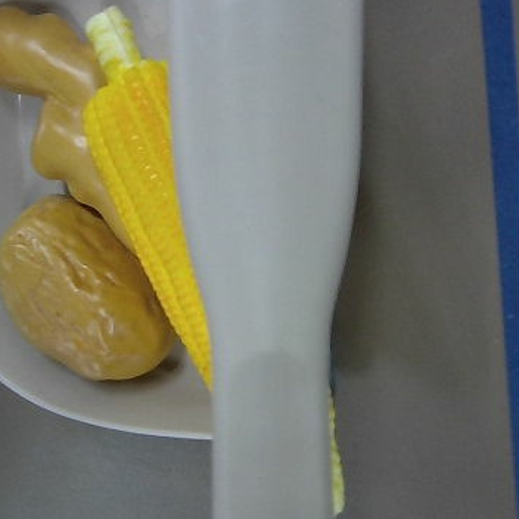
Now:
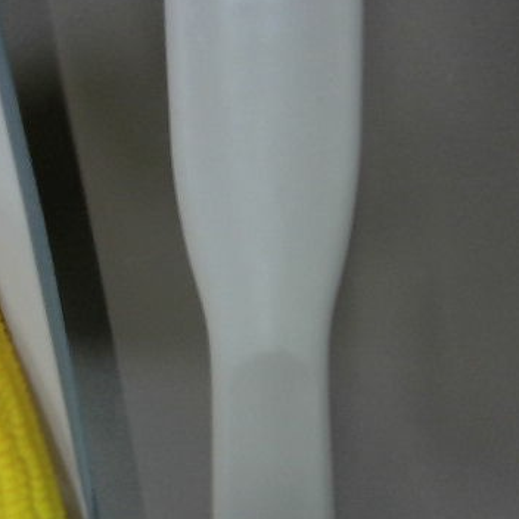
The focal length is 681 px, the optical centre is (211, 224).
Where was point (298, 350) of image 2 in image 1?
moved
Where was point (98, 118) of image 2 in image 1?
hidden
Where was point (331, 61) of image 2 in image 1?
moved
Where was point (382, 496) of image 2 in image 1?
out of view
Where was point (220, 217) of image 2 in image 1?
moved
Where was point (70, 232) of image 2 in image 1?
hidden
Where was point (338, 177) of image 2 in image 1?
moved
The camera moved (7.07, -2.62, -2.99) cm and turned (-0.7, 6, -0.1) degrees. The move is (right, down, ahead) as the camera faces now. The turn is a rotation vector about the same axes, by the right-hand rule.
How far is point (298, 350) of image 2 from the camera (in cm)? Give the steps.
In image 1: it moved, so can't triangulate
Estimated depth: about 11.7 cm
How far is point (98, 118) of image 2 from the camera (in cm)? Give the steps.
In image 1: hidden, so can't triangulate
Estimated depth: about 28.4 cm
